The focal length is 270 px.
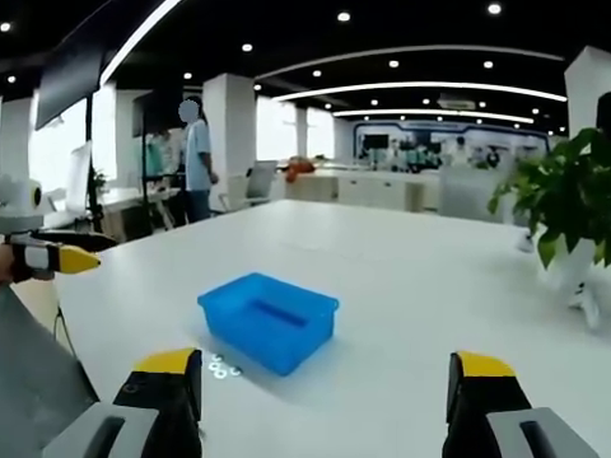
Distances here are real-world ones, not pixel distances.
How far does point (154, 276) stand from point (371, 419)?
0.515 meters

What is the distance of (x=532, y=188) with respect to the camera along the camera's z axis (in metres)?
0.376

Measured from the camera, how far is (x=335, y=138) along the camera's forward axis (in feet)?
18.264

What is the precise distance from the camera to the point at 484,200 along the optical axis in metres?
1.471

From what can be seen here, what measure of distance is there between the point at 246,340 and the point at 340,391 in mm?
126

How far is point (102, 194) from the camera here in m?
2.338

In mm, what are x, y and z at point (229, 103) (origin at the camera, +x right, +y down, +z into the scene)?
(-1248, -2009, 3886)

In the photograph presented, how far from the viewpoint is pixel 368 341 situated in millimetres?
333

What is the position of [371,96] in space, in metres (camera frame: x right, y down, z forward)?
(1.344, -2.802, 5.038)

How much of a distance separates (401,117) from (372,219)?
4.899 metres

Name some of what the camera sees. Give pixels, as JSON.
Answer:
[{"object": "potted plant", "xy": [573, 197]}]

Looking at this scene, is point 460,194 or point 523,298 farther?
point 460,194

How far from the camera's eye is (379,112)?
510.1 cm

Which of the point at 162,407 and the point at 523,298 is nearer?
the point at 162,407

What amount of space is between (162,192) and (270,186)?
3.269 feet

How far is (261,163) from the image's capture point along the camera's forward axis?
2.603 metres

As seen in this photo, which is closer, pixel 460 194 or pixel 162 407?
pixel 162 407

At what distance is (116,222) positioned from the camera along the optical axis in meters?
2.501
